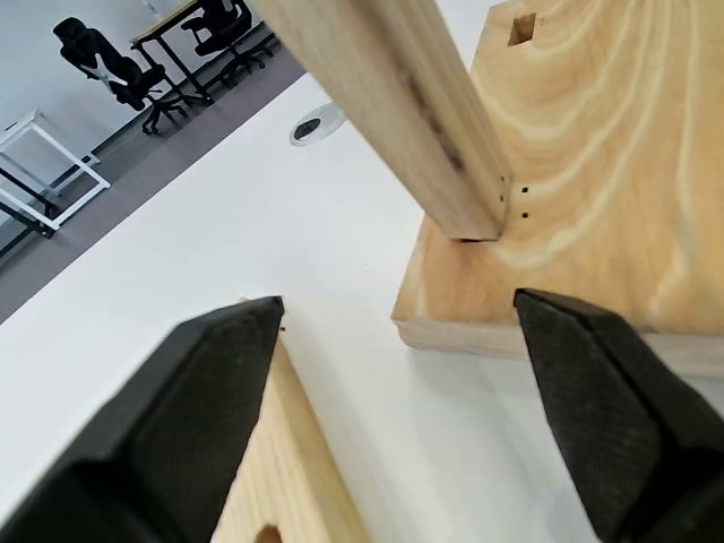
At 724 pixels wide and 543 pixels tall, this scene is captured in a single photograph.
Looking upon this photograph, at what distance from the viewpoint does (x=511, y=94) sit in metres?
0.175

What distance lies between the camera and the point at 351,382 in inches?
5.85

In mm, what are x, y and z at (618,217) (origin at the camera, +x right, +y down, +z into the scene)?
(80, -24, 116)

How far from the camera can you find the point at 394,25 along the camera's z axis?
0.081m

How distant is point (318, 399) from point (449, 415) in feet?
0.193

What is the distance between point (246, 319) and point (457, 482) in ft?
0.292

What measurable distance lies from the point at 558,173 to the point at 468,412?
0.325 feet

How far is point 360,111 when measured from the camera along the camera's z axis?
9.7 centimetres

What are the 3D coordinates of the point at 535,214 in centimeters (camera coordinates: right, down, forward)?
(5.9, -2.9, 13.1)

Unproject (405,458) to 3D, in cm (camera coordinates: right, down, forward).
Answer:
(0.9, 6.2, 12.4)

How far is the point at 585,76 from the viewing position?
0.158 metres

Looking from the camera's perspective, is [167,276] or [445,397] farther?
[167,276]

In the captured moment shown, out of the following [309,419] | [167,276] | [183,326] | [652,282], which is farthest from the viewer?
[167,276]

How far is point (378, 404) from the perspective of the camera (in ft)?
0.453

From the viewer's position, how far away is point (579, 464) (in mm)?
69

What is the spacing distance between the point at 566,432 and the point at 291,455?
94mm

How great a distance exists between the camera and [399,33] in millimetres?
82

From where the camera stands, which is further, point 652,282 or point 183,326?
point 652,282

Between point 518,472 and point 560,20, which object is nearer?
point 518,472

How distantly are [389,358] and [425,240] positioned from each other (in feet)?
0.176

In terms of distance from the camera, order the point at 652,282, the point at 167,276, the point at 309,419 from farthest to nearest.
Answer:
the point at 167,276 → the point at 309,419 → the point at 652,282

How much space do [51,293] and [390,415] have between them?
37.9cm

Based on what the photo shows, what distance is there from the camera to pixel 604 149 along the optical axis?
0.434 ft
